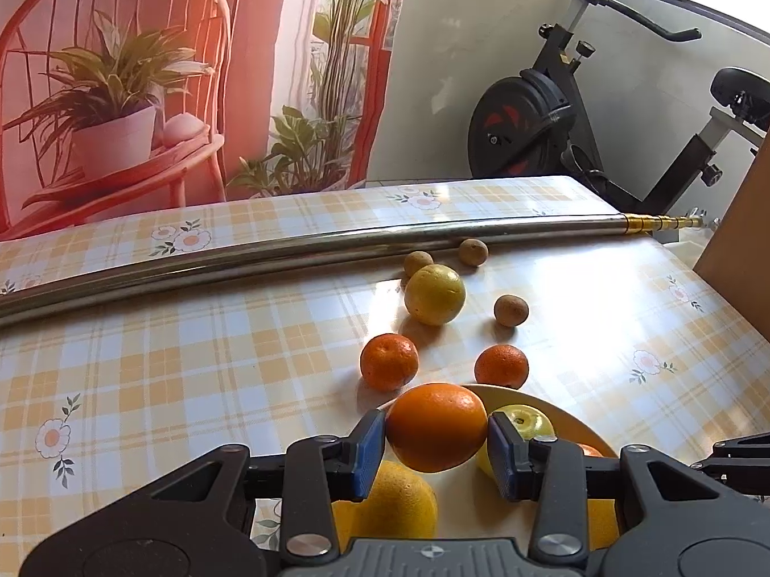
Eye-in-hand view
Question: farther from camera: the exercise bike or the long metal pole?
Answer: The exercise bike.

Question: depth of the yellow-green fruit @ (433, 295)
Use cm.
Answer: About 31.1 cm.

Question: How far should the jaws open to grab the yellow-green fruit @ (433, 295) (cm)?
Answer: About 4.4 cm.

